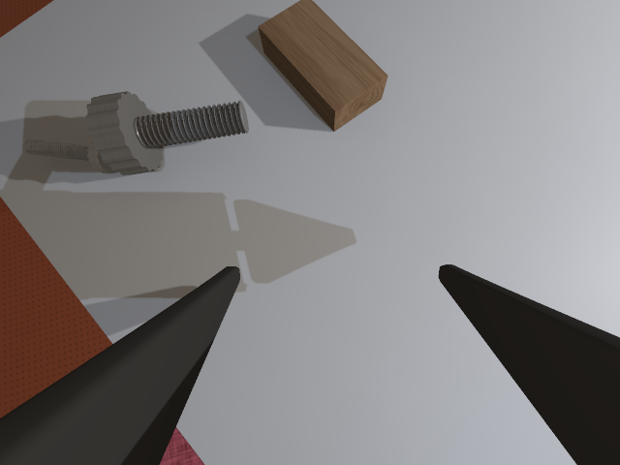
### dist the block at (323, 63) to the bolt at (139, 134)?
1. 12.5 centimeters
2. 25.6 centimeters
1

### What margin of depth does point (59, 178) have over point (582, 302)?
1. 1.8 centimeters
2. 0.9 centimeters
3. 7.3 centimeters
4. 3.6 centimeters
4

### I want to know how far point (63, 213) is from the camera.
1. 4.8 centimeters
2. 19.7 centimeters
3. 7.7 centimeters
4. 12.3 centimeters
2

